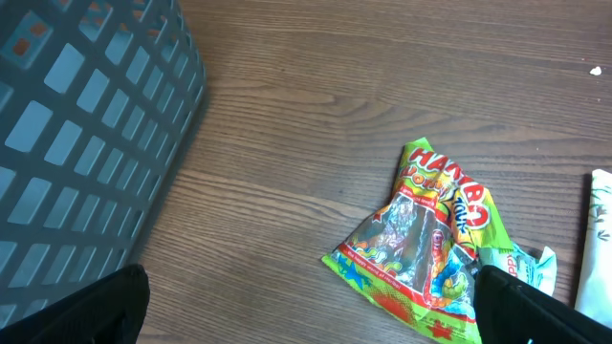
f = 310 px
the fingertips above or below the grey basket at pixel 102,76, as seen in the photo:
Below.
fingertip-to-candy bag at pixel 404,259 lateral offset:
Right: 8 centimetres.
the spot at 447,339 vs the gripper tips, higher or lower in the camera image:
Lower.
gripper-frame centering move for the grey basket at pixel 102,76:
Left: 13 centimetres, up: 4 centimetres.
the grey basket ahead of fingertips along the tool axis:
13 centimetres.
